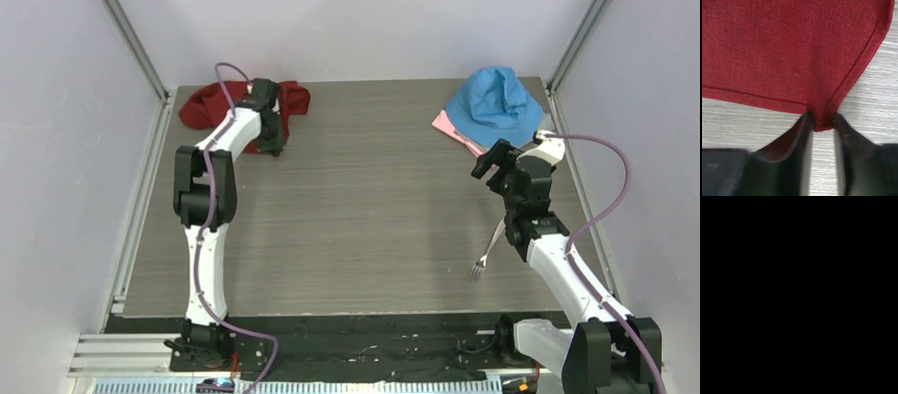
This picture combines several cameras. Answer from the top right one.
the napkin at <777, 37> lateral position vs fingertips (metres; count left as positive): 0.029
